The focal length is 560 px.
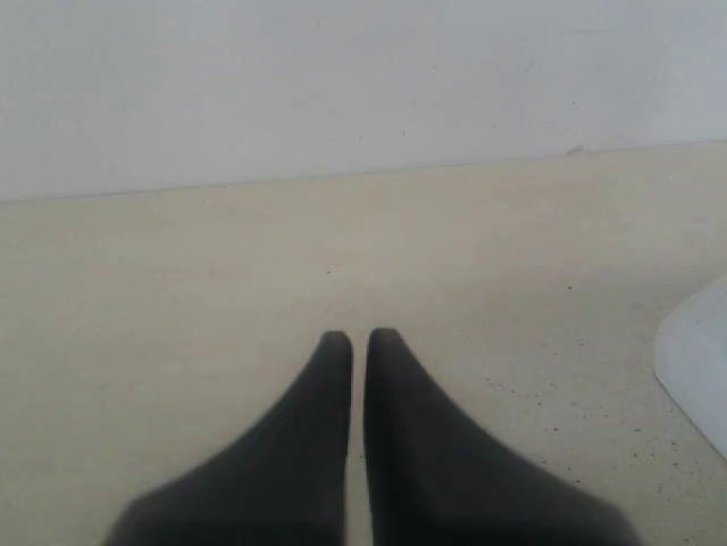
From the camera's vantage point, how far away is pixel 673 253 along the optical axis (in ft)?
1.720

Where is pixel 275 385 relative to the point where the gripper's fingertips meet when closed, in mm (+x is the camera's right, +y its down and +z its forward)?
(-63, 67, 282)

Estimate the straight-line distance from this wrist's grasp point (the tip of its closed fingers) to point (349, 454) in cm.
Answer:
24.6

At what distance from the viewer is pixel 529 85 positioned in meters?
0.688

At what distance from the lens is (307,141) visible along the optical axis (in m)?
0.695

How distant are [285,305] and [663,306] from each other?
1.022 ft

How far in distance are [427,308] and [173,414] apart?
21.3 centimetres

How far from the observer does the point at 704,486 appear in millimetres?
313

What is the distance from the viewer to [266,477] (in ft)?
0.205

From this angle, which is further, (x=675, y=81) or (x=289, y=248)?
(x=675, y=81)

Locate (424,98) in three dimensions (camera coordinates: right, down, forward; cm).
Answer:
(7.7, -18.1, 68.1)

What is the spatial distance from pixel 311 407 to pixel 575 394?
0.341 m

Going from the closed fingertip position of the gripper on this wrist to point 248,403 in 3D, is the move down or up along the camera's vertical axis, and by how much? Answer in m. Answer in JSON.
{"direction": "down", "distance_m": 0.076}

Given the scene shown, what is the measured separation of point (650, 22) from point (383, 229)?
0.402 metres

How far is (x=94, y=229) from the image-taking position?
0.634 meters

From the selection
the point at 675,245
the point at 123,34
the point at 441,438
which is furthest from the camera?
the point at 123,34

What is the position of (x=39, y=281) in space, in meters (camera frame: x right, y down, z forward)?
(-0.309, 0.033, 0.542)

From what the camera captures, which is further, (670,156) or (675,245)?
(670,156)

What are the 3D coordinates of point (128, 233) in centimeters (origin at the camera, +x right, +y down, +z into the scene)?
(-25.5, -1.5, 61.8)

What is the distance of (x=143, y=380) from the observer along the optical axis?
41.5cm

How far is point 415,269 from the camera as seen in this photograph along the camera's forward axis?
525 mm

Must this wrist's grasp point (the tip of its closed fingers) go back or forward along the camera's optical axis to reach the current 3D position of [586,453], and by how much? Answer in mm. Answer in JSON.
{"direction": "forward", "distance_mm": 218}

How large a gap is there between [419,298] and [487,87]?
328 millimetres

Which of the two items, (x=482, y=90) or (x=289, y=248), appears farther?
(x=482, y=90)

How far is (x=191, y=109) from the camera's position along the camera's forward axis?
65.8 centimetres

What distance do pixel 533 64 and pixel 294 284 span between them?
0.401 meters

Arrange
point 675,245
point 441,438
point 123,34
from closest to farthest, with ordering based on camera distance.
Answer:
point 441,438 → point 675,245 → point 123,34
